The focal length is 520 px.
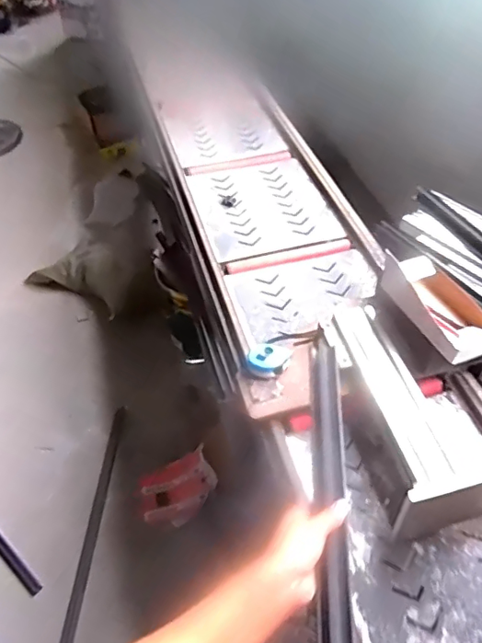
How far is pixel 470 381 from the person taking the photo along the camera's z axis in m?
0.95

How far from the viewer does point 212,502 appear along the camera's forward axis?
1474 millimetres

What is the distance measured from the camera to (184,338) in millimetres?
1846

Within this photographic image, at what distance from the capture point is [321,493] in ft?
1.83

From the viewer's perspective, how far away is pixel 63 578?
54.98 inches

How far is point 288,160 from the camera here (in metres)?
1.50

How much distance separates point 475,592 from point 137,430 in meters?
1.19

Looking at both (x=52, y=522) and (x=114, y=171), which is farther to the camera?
(x=114, y=171)

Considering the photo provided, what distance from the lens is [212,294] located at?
116.8 centimetres

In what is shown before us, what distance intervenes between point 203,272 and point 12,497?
96.2 cm

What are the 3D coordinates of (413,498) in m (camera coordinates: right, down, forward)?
(0.219, 0.224, 0.636)

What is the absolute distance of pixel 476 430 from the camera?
85.8cm

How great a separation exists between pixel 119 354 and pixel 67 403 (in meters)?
0.24

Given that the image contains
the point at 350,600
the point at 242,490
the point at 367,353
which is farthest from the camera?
the point at 242,490

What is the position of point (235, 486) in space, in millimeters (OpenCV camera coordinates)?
(-17, 476, 1479)

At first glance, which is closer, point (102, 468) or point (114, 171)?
point (102, 468)

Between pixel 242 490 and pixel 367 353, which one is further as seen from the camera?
pixel 242 490

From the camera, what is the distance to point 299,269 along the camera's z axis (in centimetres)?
119.2

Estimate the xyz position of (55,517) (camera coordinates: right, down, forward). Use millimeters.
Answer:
(-545, 578, 1528)

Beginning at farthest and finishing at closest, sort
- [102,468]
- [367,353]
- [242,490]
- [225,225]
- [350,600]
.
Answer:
1. [102,468]
2. [242,490]
3. [225,225]
4. [367,353]
5. [350,600]

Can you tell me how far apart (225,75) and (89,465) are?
128.5 centimetres

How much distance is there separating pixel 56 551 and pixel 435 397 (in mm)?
1140

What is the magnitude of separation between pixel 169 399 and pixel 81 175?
1.44 m
